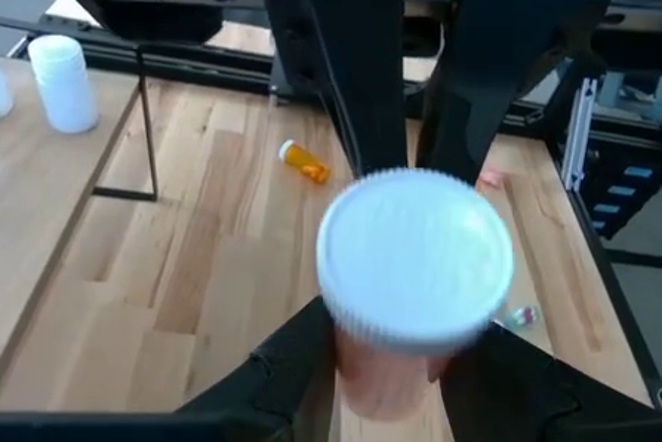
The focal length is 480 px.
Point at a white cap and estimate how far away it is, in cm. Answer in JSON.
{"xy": [413, 241], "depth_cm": 7.2}
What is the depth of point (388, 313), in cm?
6.5
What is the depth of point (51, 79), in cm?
32.4
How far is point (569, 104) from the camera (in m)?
0.683
